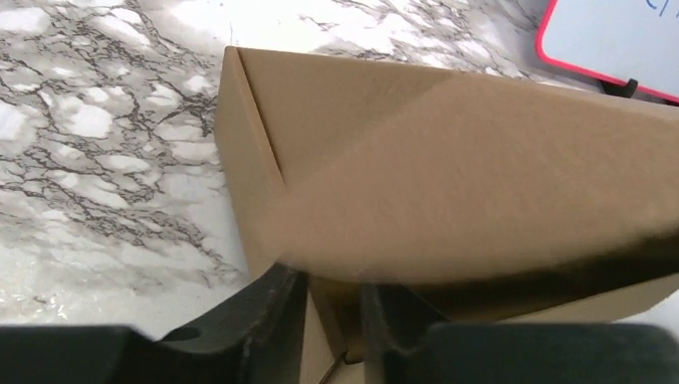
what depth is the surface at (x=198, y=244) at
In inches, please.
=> Roughly 9.8in from the viewpoint.
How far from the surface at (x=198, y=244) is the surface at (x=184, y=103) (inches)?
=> About 3.6in apart.
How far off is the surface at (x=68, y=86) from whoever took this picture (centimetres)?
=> It's roughly 25.1cm from the lens.
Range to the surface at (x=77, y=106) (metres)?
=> Its depth is about 0.250m.
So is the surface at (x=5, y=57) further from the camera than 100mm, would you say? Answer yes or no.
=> Yes
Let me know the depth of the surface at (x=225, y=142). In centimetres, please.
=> 24.8cm or so.
